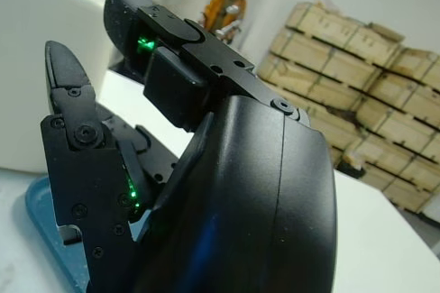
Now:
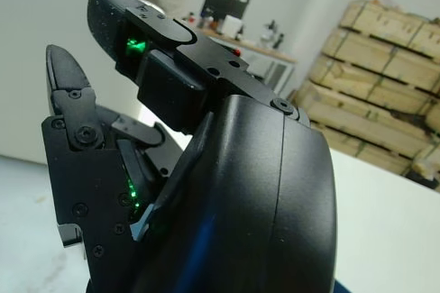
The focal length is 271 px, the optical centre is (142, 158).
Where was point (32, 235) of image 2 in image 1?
out of view
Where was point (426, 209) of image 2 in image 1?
[355, 199]
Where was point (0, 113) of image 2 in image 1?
out of view
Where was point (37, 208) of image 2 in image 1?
out of view
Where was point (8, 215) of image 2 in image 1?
out of view
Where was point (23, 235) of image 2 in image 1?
out of view
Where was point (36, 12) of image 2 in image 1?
out of view
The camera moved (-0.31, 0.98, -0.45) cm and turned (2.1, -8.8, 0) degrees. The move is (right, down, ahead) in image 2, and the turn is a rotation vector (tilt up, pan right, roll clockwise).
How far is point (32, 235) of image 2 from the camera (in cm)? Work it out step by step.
Same point in image 1: out of view, so can't triangulate
Estimated depth: about 20.0 cm
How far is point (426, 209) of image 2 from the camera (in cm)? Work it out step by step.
Same point in image 1: (355, 199)
Lens distortion: too large to triangulate
Estimated depth: about 45.1 cm
